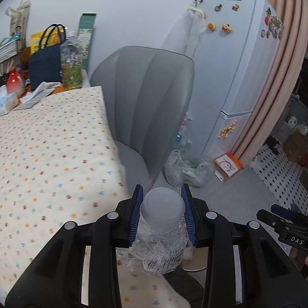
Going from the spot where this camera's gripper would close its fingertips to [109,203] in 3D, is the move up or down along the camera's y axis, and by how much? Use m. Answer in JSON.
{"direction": "down", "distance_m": 0.040}

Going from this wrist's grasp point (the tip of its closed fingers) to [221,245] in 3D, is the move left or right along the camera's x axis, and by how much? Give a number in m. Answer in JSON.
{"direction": "right", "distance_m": 0.025}

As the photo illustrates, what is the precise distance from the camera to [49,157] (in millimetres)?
232

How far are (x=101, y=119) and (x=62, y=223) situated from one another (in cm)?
26.5

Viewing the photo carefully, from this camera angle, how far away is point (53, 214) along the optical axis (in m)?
0.165

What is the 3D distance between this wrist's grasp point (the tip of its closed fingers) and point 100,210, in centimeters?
11.1

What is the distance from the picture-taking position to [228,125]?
91.8 cm

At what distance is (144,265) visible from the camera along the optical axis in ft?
0.374

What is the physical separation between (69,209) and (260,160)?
1.986m

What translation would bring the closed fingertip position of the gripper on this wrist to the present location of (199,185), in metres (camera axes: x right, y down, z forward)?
(0.324, 0.199, 0.889)

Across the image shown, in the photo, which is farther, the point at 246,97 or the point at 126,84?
the point at 246,97

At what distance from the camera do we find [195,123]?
3.574 feet

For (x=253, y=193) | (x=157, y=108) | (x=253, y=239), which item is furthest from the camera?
(x=253, y=193)

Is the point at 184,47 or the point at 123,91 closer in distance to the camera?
the point at 123,91

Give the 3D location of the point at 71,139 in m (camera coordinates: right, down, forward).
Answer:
(-0.178, -0.031, 0.276)

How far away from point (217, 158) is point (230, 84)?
0.693 meters

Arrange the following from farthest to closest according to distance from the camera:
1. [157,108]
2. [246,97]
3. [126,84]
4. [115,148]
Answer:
1. [246,97]
2. [126,84]
3. [157,108]
4. [115,148]

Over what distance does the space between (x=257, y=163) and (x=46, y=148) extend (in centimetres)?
191.8

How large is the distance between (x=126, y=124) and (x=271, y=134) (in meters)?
2.623

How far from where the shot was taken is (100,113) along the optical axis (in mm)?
367

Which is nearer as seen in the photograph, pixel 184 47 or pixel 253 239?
pixel 253 239

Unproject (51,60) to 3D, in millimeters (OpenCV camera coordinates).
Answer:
(-418, -367, 382)

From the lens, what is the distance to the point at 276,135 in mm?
2050

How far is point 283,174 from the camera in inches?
54.70

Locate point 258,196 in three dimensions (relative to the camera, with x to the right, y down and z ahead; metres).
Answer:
(1.007, 0.423, 1.107)

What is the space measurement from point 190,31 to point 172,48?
21.2cm

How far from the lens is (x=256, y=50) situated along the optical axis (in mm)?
510
